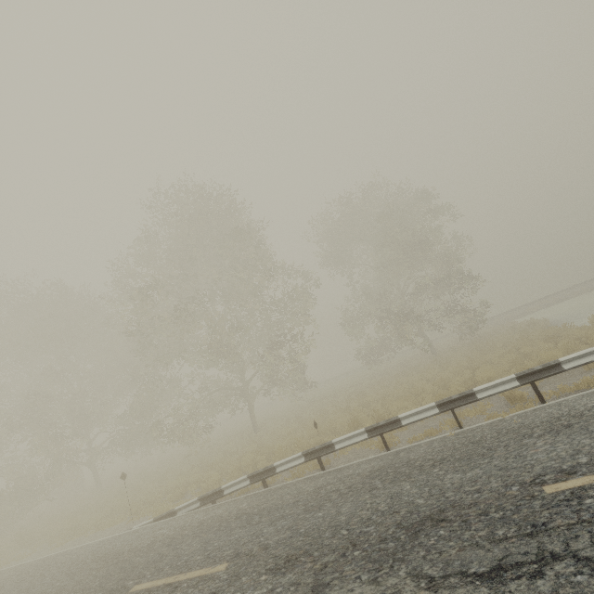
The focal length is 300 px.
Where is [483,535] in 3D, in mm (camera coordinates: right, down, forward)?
(2277, 2913, 3635)

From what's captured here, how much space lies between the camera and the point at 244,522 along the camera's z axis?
6.77m

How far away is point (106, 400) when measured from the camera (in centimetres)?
2369

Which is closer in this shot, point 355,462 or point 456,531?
point 456,531

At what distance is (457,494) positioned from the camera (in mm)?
4648

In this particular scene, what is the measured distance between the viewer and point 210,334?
671 inches

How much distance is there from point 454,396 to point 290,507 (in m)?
4.81

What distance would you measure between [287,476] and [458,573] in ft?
24.2

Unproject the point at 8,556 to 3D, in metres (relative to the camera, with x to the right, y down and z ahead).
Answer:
(-13.49, 12.14, 13.90)

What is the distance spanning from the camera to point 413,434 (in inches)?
352

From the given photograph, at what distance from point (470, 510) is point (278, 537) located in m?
3.39

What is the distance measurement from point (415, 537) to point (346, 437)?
4383 mm

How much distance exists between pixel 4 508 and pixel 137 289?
17.9 metres

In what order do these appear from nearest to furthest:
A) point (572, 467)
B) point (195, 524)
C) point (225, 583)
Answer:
point (572, 467), point (225, 583), point (195, 524)

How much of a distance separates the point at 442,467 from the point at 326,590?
3.15 metres

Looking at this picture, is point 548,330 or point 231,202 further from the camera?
point 231,202

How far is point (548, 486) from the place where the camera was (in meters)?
4.00

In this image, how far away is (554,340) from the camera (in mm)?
13781

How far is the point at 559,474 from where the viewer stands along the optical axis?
4160mm

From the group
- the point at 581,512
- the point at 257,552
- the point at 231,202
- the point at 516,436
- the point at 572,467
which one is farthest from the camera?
the point at 231,202

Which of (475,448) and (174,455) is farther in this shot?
(174,455)

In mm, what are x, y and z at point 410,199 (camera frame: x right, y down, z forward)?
(9624, -8289, 25141)
